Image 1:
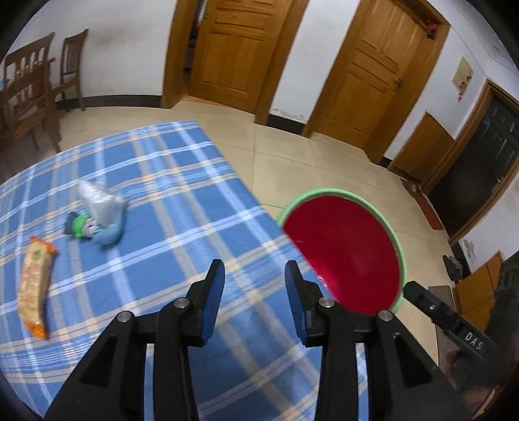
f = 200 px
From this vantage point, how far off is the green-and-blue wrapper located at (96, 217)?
0.15 meters.

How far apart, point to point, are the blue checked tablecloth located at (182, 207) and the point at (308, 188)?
1.12 meters.

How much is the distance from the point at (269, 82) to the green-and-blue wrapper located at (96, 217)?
1.69 meters.

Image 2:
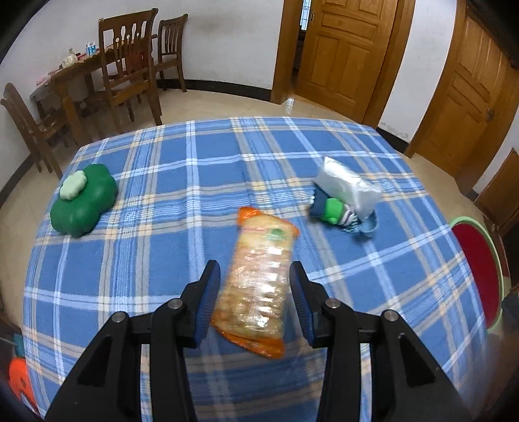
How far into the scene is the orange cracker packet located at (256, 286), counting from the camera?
0.12 meters.

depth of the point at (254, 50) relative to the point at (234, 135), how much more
1.04 meters.

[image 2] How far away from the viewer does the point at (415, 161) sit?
1.37 meters.

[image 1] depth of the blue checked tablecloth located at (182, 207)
0.21 meters.

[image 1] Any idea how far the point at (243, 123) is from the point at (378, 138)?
1.49 meters.

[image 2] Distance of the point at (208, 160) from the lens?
0.22 meters.

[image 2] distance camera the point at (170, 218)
0.17 meters.

